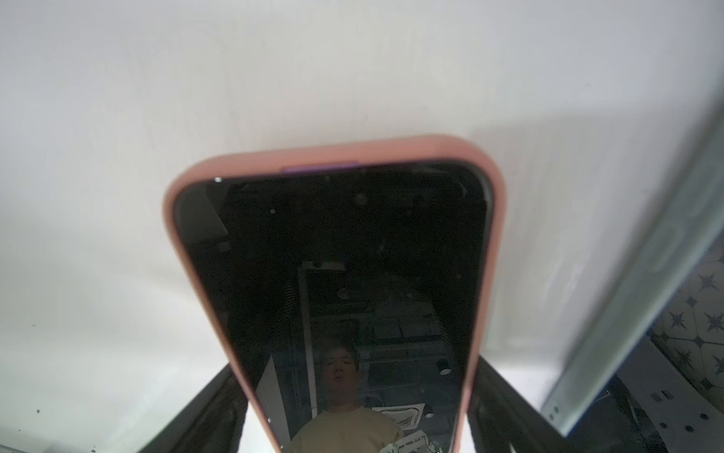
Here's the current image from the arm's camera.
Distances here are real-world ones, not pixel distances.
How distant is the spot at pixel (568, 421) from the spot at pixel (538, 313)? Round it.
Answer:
Best guess: 0.05 m.
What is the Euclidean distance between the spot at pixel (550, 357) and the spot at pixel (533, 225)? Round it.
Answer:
Roughly 0.05 m.
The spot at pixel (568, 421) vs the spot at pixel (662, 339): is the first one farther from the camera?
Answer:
yep
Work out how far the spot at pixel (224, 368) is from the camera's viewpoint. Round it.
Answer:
The camera is 0.08 m from the spot at pixel (224, 368).
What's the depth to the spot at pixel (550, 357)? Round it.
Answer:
The spot at pixel (550, 357) sits about 0.10 m away.
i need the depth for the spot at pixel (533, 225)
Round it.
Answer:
Its depth is about 0.08 m.
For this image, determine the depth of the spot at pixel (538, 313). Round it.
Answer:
Looks like 0.09 m.
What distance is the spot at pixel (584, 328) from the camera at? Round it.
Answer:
0.09 m, roughly.
